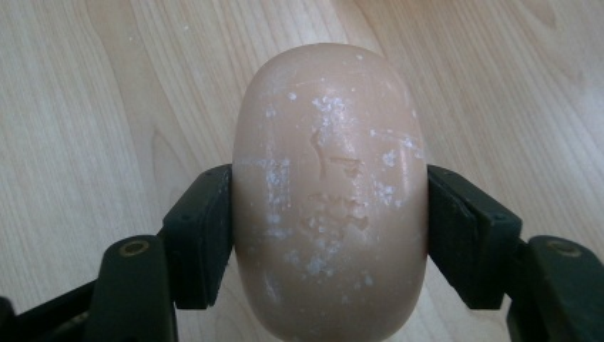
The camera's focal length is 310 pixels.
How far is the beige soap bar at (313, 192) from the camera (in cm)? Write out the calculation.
Real size ≈ 4.8 cm
Edges: (232, 192), (426, 192)
Size in pixels = 426 - 232 = 194 px
Distance = focal length * real size / size in pixels = 310 * 4.8 / 194 = 7.7 cm
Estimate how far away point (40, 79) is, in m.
0.160
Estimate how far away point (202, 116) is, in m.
0.160
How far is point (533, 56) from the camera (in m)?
0.169
